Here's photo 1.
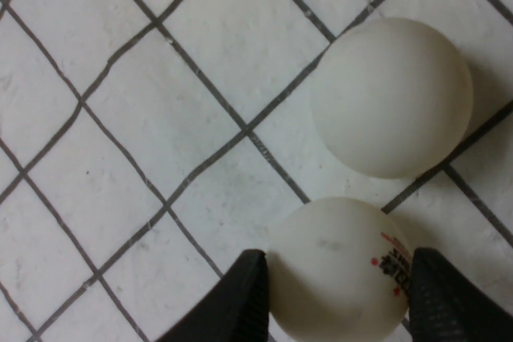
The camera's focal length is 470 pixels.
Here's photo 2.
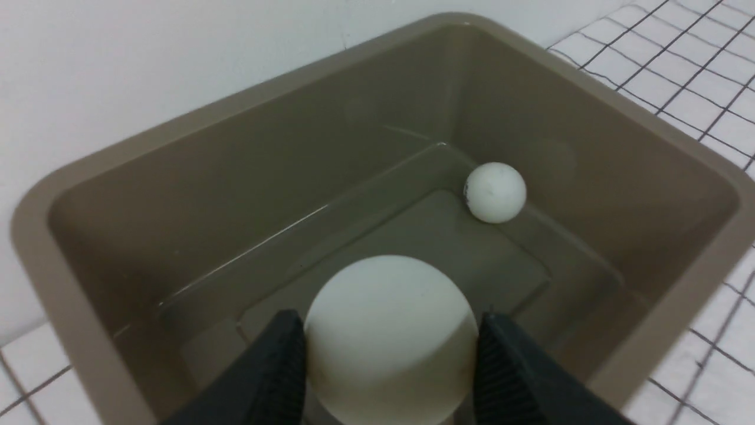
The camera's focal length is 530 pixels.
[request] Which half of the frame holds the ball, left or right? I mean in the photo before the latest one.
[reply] right
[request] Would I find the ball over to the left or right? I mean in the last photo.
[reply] right
